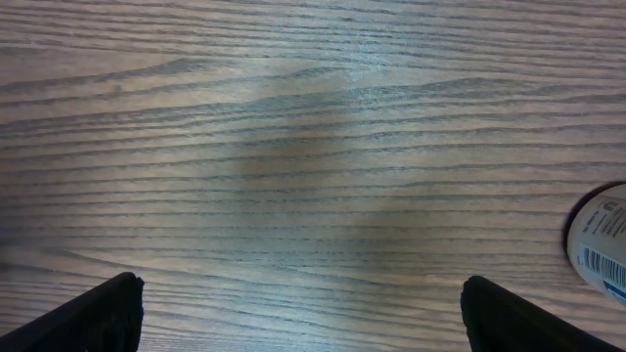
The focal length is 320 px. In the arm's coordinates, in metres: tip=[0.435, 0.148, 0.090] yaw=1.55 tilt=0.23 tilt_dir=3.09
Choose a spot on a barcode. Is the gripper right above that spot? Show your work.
Barcode: pixel (599, 263)
Spot straight below the gripper: (309, 202)
Offset right in the picture ≈ 0.148 m
Offset up in the picture ≈ -0.022 m
Picture right, in the arm's axes = (cos(yaw), sin(yaw)) = (cos(1.55), sin(1.55)) = (0.021, 1.000)
Picture up, in the arm's axes = (-sin(yaw), cos(yaw)) = (-1.000, 0.021)
Move = offset right * picture right + offset up * picture up = 0.148 * (0.021, 1.000) + (-0.022) * (-1.000, 0.021) = (0.025, 0.148) m
Goal = tip + move = (0.435, 0.148) + (0.025, 0.148) = (0.460, 0.296) m
Length of the move = sqrt(0.025^2 + 0.148^2) = 0.150 m
Lined up (within 0.02 m)? 0.150 >= 0.02, so no
